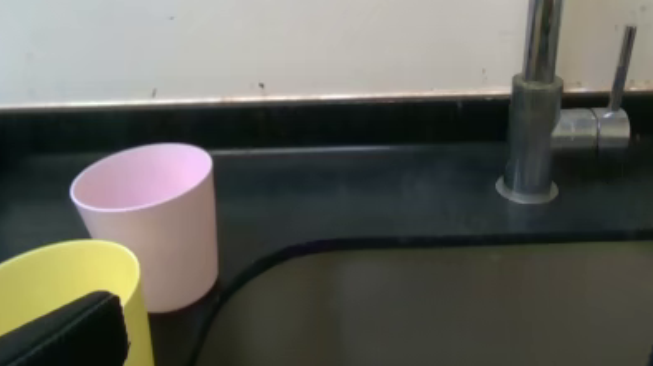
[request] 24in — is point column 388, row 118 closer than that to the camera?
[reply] Yes
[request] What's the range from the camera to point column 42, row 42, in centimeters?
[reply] About 44cm.
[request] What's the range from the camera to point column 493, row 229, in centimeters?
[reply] It's 34cm away.
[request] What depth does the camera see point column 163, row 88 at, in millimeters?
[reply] That's 448mm.
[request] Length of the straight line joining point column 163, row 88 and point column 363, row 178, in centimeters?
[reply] My estimate is 18cm.
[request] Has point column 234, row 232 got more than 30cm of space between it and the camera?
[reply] Yes
